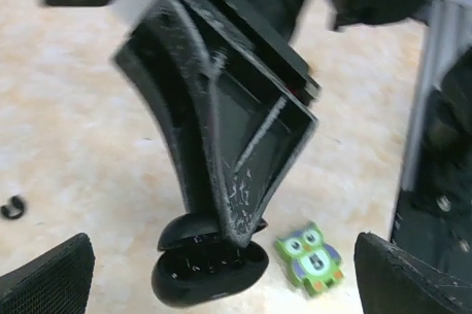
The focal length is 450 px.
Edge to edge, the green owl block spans 5.7 centimetres.
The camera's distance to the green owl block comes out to 46.0 centimetres.
